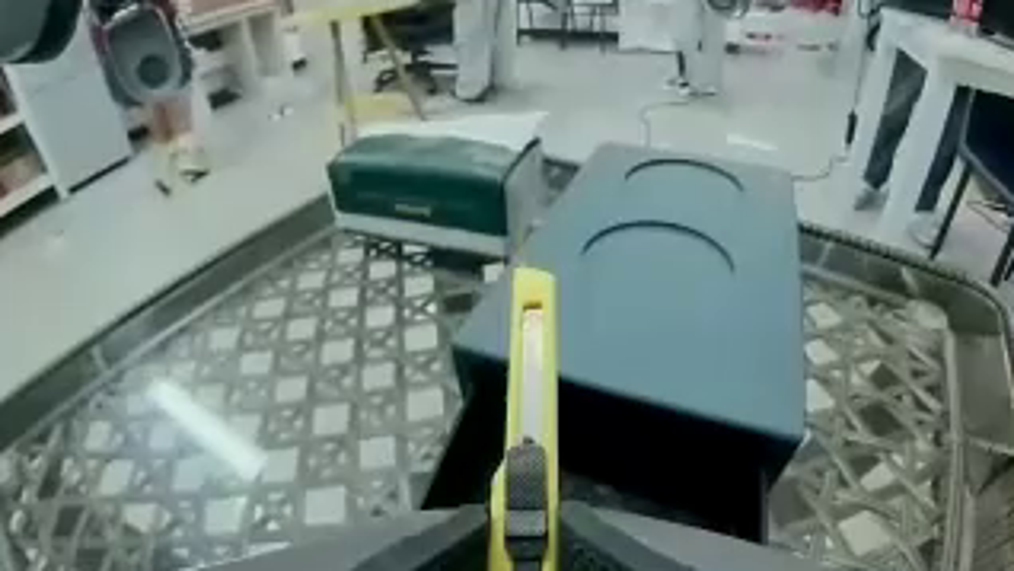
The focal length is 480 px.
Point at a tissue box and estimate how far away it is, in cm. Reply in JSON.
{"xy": [432, 189], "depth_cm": 35.0}
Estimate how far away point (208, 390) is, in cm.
29.5
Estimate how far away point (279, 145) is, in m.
2.54
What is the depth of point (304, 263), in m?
0.41
